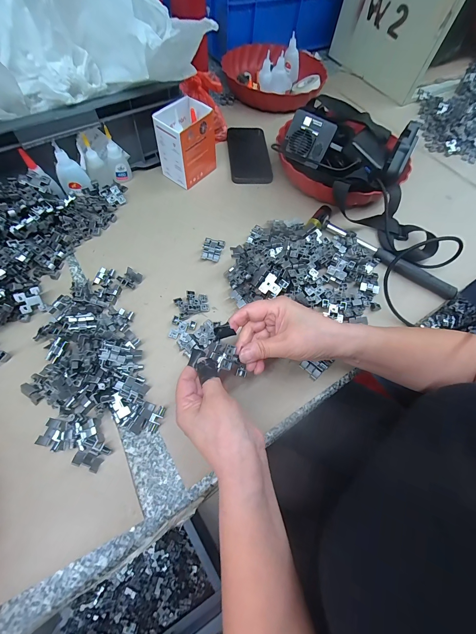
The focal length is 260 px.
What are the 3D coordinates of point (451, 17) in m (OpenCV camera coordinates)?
(0.466, -0.653, 0.571)

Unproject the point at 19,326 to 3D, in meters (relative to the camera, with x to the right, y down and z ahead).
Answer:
(-0.289, 0.012, 0.347)

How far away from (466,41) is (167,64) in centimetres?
95.9

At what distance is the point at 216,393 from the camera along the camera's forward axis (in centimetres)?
25.1

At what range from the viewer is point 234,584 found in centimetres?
19.7

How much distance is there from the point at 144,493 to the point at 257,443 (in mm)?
139

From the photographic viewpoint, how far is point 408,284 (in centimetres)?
42.2

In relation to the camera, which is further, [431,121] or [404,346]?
[431,121]

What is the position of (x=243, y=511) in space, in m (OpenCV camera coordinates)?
(0.005, 0.156, 0.209)

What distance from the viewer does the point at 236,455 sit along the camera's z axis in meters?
0.218

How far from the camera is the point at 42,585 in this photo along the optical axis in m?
0.240

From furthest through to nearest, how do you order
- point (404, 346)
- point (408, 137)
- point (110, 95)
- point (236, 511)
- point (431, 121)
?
point (431, 121) → point (408, 137) → point (110, 95) → point (404, 346) → point (236, 511)

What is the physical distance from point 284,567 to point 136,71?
1.924ft

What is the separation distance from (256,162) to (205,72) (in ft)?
0.660

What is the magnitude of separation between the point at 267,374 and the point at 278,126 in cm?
54.8

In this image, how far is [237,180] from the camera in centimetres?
50.3

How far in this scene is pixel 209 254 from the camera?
414 millimetres

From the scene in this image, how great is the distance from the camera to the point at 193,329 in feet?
1.172

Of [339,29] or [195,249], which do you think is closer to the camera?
[195,249]

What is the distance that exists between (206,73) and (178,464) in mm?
685

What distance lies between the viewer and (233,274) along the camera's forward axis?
1.271ft

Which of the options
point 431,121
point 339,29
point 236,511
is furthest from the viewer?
point 339,29

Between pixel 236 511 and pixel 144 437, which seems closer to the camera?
pixel 236 511
